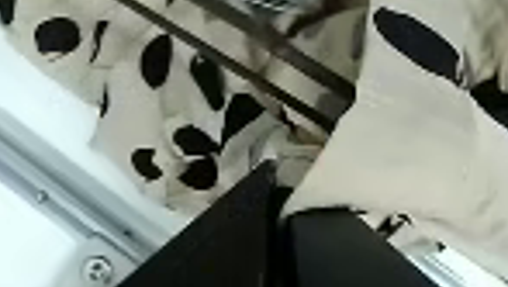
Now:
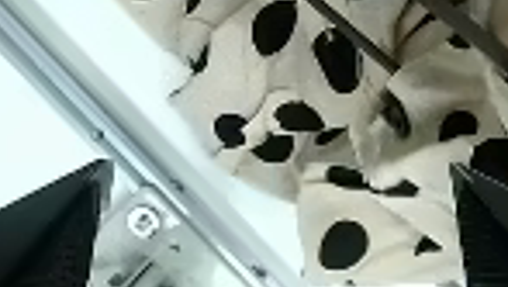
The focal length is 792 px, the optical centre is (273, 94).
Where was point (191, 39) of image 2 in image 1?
[101, 86]
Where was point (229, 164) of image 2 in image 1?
[159, 196]
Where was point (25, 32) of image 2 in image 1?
out of view
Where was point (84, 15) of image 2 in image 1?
[9, 85]
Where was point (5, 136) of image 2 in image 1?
out of view
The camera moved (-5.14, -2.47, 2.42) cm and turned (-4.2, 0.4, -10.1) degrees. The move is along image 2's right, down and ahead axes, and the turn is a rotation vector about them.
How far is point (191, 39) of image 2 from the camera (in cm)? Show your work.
Match in image 1: (101, 86)
Lens distortion: small
Without the rotation = (101, 86) rotated by (4.2, -0.4, 10.1) degrees = (104, -3)
Shift in x = 104 - 191 = -87 px
Pixels from centre = 104 - 273 = -169 px
Depth = (focal length * move right - pixels from centre * move ahead) / shift = (792 * (-5.14) - (-169) * 2.42) / (-87) = (-4070.88 - (-408.98)) / (-87) = -3661.9 / (-87) = 42.1 cm
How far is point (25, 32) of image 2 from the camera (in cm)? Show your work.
Match in image 1: out of view, so can't triangulate
Estimated depth ≈ 49.0 cm
